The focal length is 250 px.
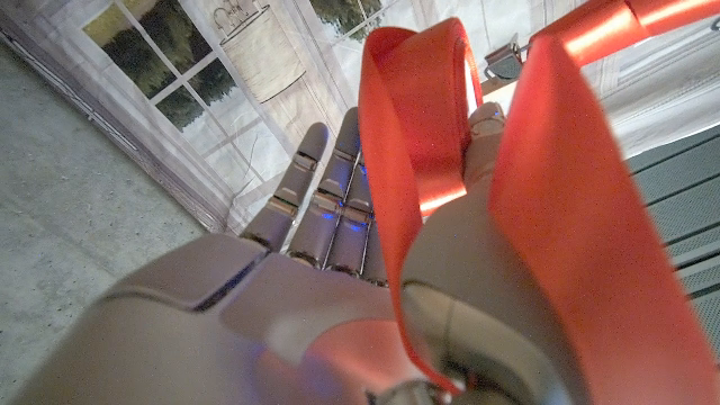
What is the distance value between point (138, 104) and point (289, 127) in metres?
0.289

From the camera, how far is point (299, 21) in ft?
1.453

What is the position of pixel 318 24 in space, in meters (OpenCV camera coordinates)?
(-0.082, -0.309, 0.447)

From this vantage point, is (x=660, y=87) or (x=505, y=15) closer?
(x=505, y=15)

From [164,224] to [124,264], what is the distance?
0.426 feet

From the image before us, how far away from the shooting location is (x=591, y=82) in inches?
21.31

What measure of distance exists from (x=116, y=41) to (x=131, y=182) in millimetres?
275

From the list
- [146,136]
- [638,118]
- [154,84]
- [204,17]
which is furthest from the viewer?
[638,118]

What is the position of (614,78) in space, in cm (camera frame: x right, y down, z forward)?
(53.8, -26.5, 53.9)

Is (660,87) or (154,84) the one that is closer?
(154,84)

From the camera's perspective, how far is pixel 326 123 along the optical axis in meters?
0.540

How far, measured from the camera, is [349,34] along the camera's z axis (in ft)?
1.505

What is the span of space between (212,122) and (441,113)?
0.577m

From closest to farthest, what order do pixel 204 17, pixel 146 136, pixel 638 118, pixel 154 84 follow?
pixel 204 17
pixel 154 84
pixel 146 136
pixel 638 118

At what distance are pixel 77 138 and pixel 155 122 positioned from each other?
161 millimetres

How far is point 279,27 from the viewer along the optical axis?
0.445 m

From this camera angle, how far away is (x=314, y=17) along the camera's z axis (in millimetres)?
441

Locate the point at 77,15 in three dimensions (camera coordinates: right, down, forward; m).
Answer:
(-0.475, -0.300, 0.415)

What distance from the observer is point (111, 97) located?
482 mm

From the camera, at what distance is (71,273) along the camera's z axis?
16.66 inches

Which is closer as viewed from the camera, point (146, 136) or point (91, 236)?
point (91, 236)

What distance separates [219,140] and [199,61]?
141mm

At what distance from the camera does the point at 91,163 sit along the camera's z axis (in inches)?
20.38
